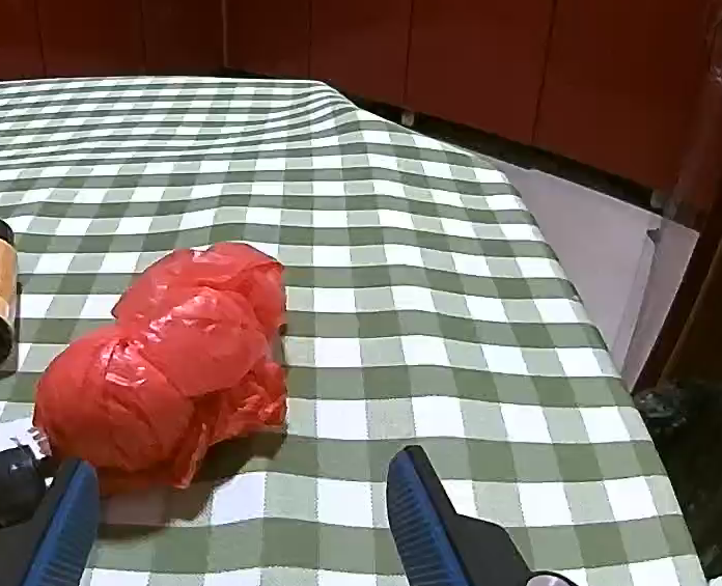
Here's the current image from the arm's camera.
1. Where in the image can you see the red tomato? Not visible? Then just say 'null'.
null
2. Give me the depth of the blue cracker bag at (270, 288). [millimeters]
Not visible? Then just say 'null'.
null
